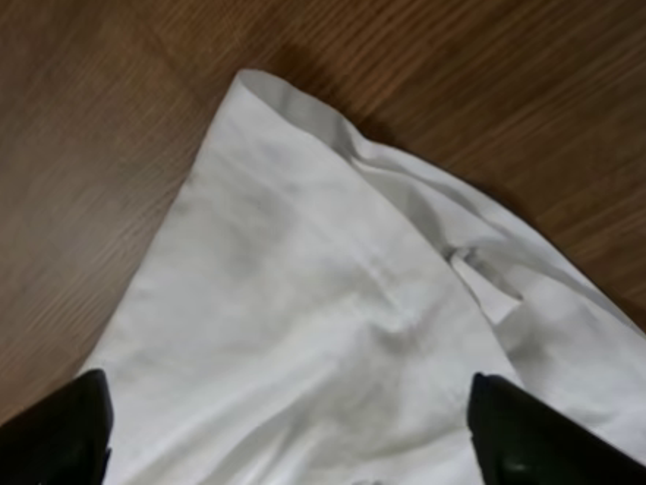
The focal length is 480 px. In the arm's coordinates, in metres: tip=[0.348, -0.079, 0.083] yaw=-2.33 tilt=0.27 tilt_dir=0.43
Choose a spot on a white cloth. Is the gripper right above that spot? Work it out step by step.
White cloth: at (344, 284)
Going straight down, the gripper lands at: (364, 233)
Offset right in the image ≈ -0.006 m
Offset up in the image ≈ -0.021 m
Image right, in the arm's axes = (cos(yaw), sin(yaw)) = (cos(-2.33), sin(-2.33)) = (-0.688, -0.725)
Image up, in the arm's axes = (-sin(yaw), cos(yaw)) = (0.725, -0.688)
Move = offset right * image right + offset up * image up = -0.006 * (-0.688, -0.725) + (-0.021) * (0.725, -0.688) = (-0.011, 0.019) m
Goal = tip + move = (0.348, -0.079) + (-0.011, 0.019) = (0.337, -0.060) m
Length of the move = sqrt((-0.011)^2 + 0.019^2) = 0.022 m
Lined up (within 0.02 m)? 0.022 >= 0.02, so no
